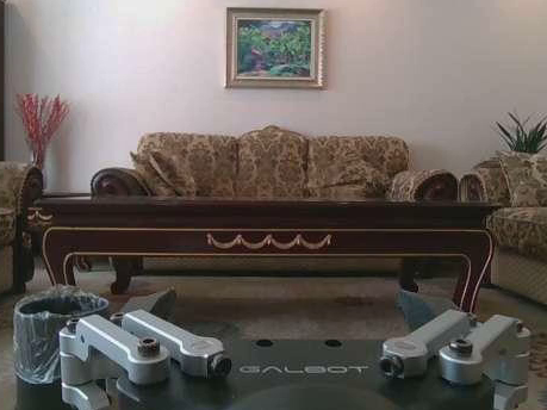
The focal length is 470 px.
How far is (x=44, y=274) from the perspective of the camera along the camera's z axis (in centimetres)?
276.0

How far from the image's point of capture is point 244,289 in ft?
8.436

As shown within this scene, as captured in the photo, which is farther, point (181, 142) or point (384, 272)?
point (181, 142)

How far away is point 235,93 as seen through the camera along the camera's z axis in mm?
3752

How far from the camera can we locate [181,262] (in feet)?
9.420

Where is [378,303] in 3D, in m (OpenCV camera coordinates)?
(0.501, 0.470, 2.261)

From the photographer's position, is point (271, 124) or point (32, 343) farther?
point (271, 124)

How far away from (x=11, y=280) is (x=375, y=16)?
3.222m

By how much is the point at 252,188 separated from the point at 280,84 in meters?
1.030

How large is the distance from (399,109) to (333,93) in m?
0.557

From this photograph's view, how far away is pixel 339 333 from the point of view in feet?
5.937

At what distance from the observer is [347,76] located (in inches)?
148.52

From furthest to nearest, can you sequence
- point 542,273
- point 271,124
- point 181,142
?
1. point 271,124
2. point 181,142
3. point 542,273

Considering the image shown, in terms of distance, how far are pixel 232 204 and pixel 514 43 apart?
328.6 centimetres

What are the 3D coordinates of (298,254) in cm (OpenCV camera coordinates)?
(9.1, 18.1, 173.3)

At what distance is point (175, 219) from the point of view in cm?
170.5

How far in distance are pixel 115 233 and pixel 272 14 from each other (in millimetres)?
2661

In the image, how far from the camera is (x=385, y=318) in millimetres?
2003

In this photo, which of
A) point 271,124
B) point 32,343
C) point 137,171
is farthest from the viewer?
point 271,124

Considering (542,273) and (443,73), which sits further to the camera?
(443,73)

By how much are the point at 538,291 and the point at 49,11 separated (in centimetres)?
389.8

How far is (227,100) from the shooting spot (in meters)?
3.751

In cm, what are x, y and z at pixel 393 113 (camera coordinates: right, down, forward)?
(97.6, -74.3, 379.1)
